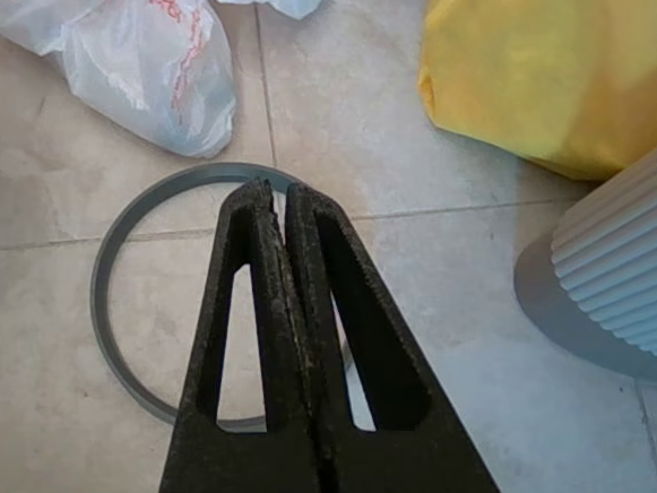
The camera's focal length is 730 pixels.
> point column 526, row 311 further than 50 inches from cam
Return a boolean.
False
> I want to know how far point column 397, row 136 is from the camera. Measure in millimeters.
Roughly 757 millimeters
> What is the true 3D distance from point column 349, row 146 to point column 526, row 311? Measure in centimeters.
Roughly 23.4 centimeters
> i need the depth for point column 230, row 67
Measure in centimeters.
Roughly 69.3 centimeters
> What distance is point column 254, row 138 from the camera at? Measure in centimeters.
Roughly 73.1 centimeters
